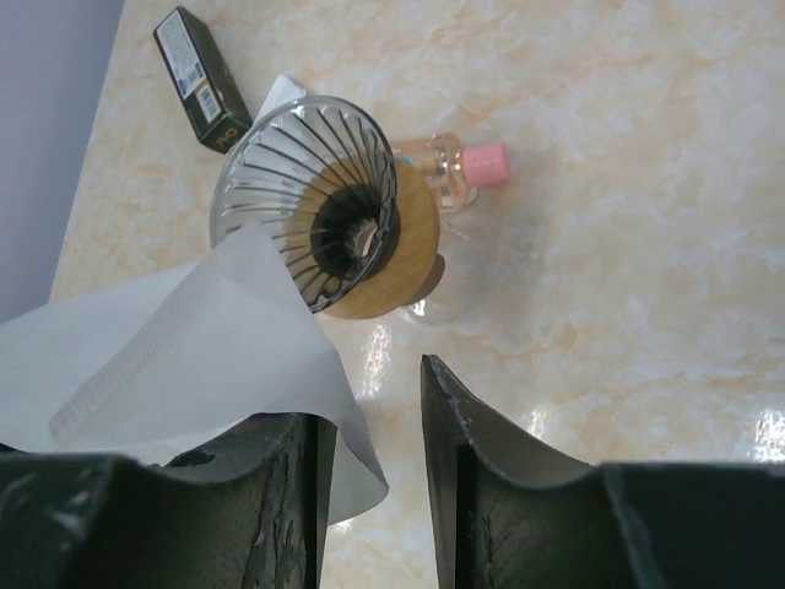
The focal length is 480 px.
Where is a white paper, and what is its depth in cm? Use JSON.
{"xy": [88, 373], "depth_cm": 13.5}
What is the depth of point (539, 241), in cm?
37.8
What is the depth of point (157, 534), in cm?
3.6
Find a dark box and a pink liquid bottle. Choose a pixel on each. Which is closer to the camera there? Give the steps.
Dark box: at (211, 98), depth ≈ 50.6 cm
Pink liquid bottle: at (454, 168), depth ≈ 37.1 cm
Depths: 37.1 < 50.6
Answer: pink liquid bottle
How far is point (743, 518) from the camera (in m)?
0.032
